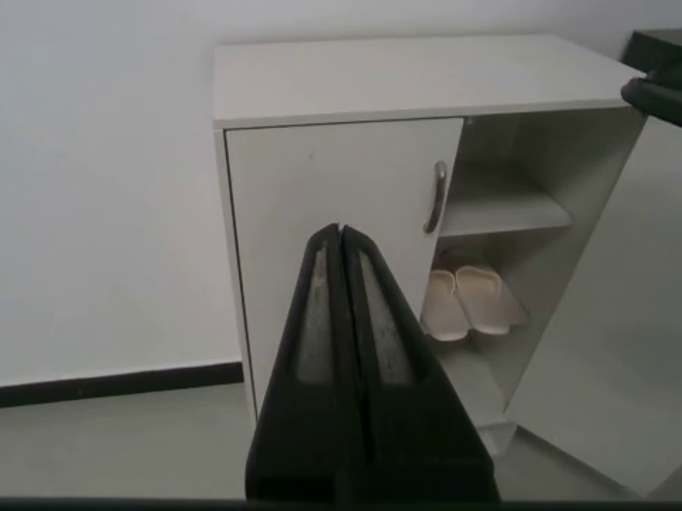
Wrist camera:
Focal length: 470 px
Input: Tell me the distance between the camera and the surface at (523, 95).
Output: 0.525 metres
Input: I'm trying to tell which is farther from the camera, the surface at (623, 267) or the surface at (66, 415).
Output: The surface at (66, 415)
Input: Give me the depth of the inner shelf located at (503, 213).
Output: 0.718 metres
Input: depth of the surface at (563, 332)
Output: 0.763 metres
